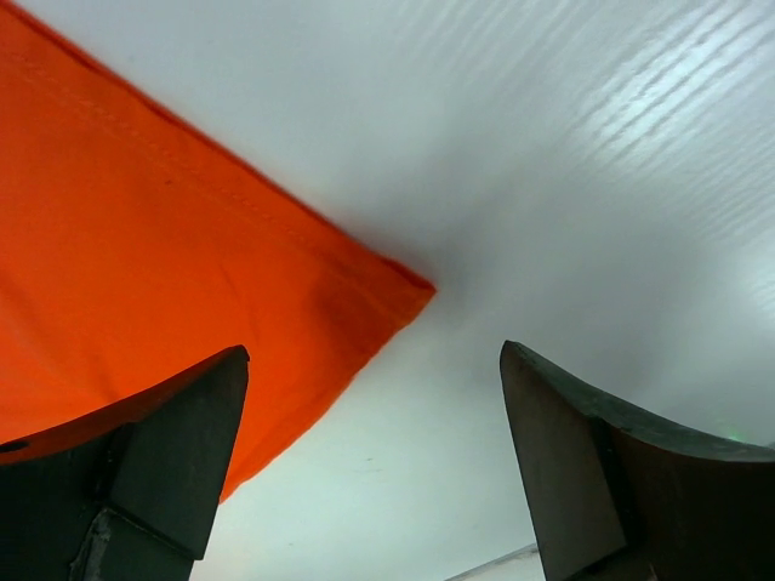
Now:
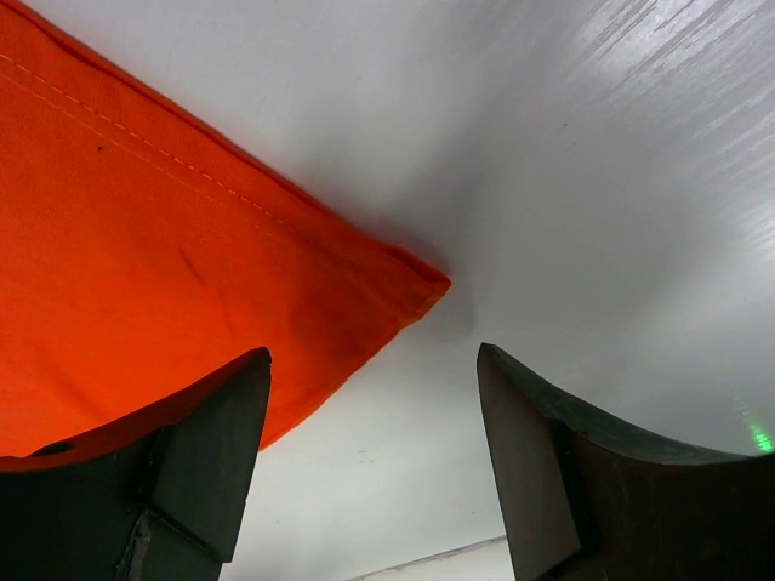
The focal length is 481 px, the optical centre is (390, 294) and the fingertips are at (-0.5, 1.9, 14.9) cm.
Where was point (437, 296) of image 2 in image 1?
[424, 301]
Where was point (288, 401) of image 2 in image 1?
[304, 401]
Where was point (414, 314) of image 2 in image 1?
[406, 317]
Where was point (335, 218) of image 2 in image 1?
[344, 236]
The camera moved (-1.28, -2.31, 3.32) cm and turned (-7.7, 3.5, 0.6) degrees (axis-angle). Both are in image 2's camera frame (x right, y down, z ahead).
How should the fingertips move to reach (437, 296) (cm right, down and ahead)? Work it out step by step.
Same point in image 1: (424, 301)
Lens distortion: small
Corrected for the turn = (424, 301) rotated by (7.7, -3.5, -0.6) degrees = (394, 236)
Parallax in y = 236 - 296 = -60 px
Pixels from centre = 236 - 294 = -58 px
Depth = (focal length × move down - pixels from centre × move ahead) / parallax = (481 × (-2.31) - (-58) × 3.32) / (-60) = (-1111.11 - (-192.56)) / (-60) = -918.55 / (-60) = 15.3 cm
Right of the camera = (x - centre x) × depth / focal length = (437 - 390) × 15.3 / 481 = 1.5 cm
Down from the camera = (y - centre y) × depth / focal length = (296 - 294) × 15.3 / 481 = 0.1 cm
Offset = (right, down, depth) - fingertips = (1.5, 0.1, 15.3) - (-0.5, 1.9, 14.9) = (2.0, -1.8, 0.4) cm
Between the fingers? no
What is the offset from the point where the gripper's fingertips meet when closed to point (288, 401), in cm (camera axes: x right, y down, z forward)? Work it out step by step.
Same point in image 1: (304, 401)
Lens distortion: small
Corrected for the turn = (304, 401) rotated by (7.7, -3.5, -0.6) degrees = (276, 337)
Parallax in y = 337 - 401 = -64 px
Pixels from centre = 337 - 294 = 43 px
Depth = (focal length × move down - pixels from centre × move ahead) / parallax = (481 × (-2.31) - 43 × 3.32) / (-64) = (-1111.11 - 142.76) / (-64) = -1253.87 / (-64) = 19.6 cm
Right of the camera = (x - centre x) × depth / focal length = (288 - 390) × 19.6 / 481 = -4.2 cm
Down from the camera = (y - centre y) × depth / focal length = (401 - 294) × 19.6 / 481 = 4.4 cm
Offset = (right, down, depth) - fingertips = (-4.2, 4.4, 19.6) - (-0.5, 1.9, 14.9) = (-3.7, 2.5, 4.7) cm
Between the fingers? no
